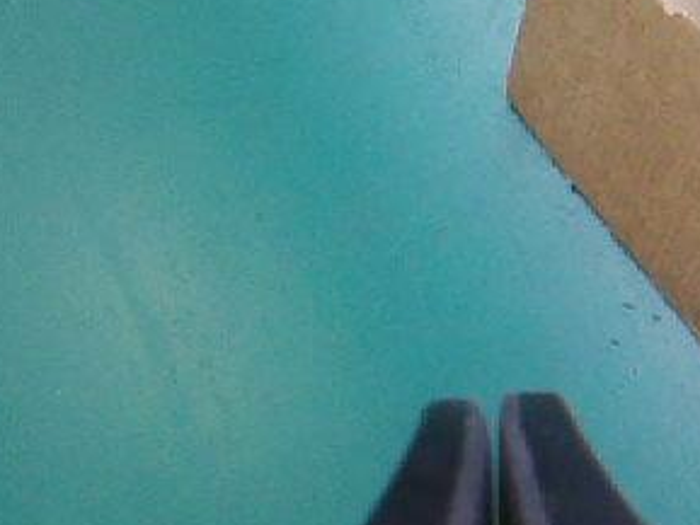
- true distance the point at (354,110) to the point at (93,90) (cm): 12.9
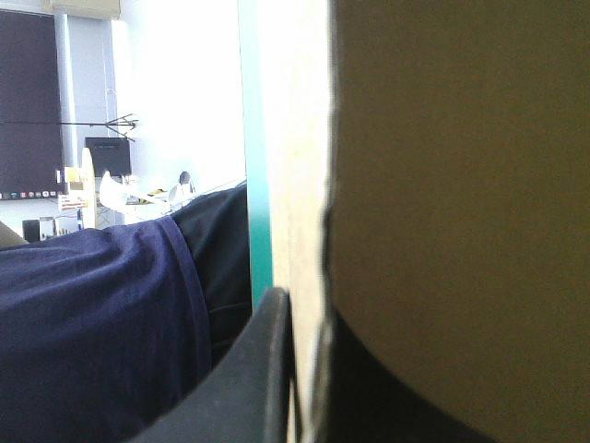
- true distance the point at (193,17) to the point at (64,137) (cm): 191.0
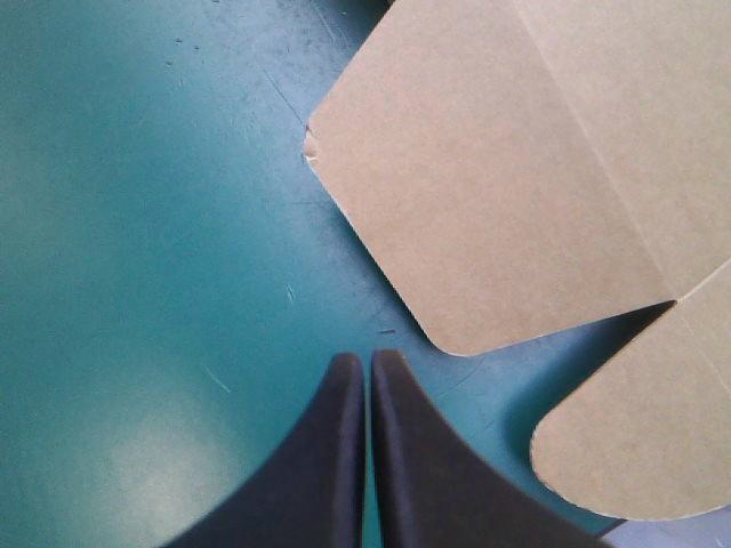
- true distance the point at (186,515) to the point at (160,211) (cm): 14.9
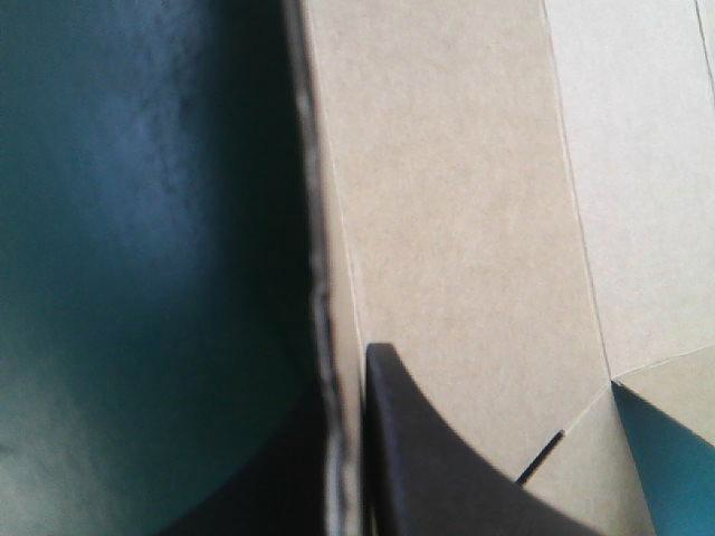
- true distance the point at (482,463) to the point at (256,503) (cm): 3.0
